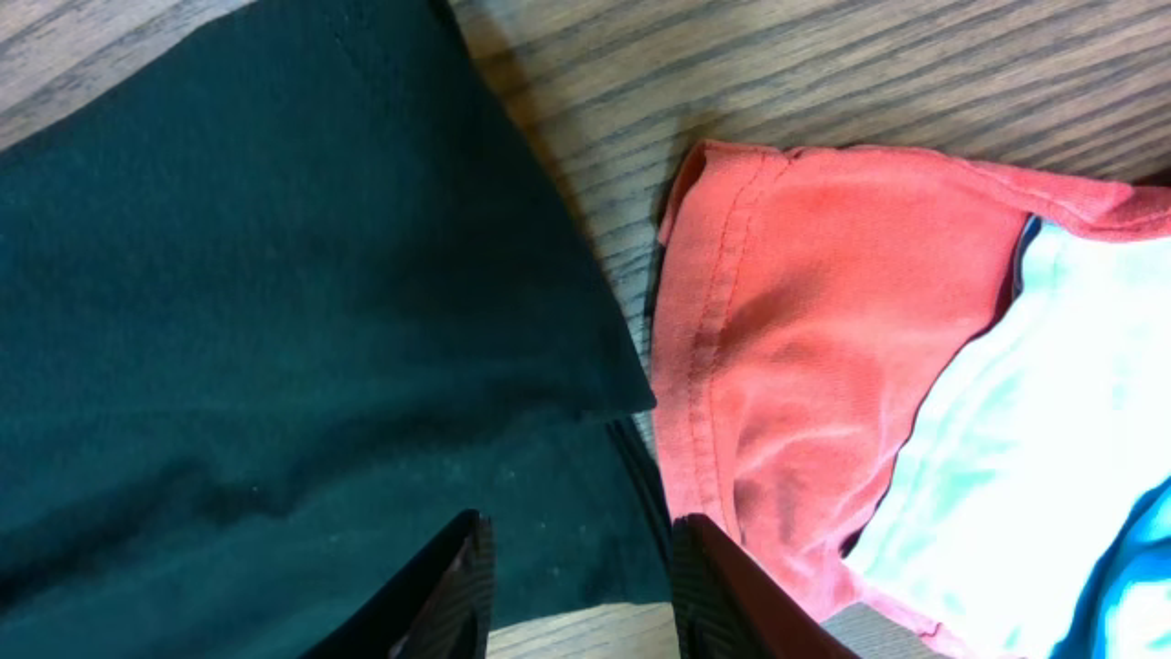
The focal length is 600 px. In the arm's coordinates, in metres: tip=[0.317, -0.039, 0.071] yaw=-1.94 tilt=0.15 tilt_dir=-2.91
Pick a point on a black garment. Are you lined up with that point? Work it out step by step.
Black garment: at (319, 363)
Where the gripper would land: (556, 311)
Error right in the image ≈ -0.065 m
Error up in the image ≈ -0.013 m
Image right, in the arm's axes = (cos(yaw), sin(yaw)) = (cos(-1.94), sin(-1.94)) = (-0.361, -0.933)
Image up, in the arm's axes = (-sin(yaw), cos(yaw)) = (0.933, -0.361)
Move = error right · image right + error up · image up = -0.065 · (-0.361, -0.933) + (-0.013) · (0.933, -0.361) = (0.011, 0.065) m
Target = tip + move = (0.317, -0.039) + (0.011, 0.065) = (0.328, 0.026) m
Length of the move = √(0.011² + 0.065²) = 0.066 m
Lined up (within 0.02 m)? 0.066 ≥ 0.02, so no
